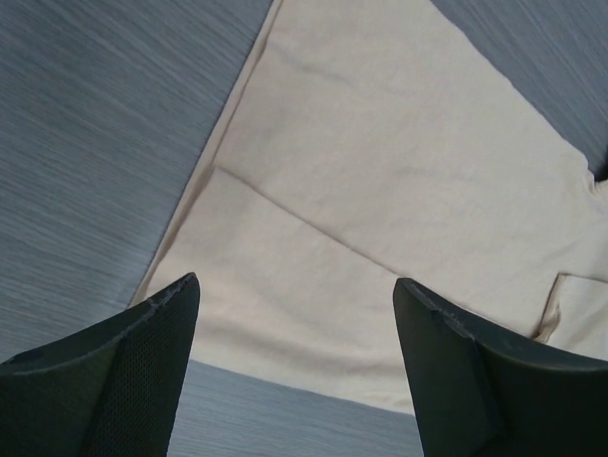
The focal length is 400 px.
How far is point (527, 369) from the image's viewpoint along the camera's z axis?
0.061 m

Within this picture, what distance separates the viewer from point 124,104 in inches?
9.30

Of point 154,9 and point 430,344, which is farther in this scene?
point 154,9

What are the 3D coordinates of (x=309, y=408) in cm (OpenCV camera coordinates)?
(0.4, 15.6, 34.0)

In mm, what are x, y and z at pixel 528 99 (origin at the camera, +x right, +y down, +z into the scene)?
(212, -122, 368)

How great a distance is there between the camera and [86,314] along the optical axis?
0.252 m

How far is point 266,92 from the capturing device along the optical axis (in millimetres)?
268

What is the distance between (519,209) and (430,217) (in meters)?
0.114

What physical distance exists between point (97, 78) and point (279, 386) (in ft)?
0.841

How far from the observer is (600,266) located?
0.472 meters

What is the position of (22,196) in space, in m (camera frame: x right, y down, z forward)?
(-0.161, -0.018, 0.225)

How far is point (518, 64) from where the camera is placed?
0.354 meters

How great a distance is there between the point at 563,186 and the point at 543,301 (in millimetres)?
131

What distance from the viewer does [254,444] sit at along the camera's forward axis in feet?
1.067

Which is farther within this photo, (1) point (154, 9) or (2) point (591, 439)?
(1) point (154, 9)

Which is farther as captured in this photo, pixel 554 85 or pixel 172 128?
pixel 554 85

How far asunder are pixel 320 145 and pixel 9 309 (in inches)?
8.86

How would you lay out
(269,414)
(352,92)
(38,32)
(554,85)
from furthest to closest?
(554,85), (269,414), (352,92), (38,32)

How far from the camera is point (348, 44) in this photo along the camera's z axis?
285 millimetres

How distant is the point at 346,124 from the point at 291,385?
0.705 feet

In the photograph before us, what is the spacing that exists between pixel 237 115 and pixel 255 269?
0.359 ft

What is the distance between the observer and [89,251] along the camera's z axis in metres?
0.245

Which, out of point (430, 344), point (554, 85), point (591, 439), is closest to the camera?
point (591, 439)
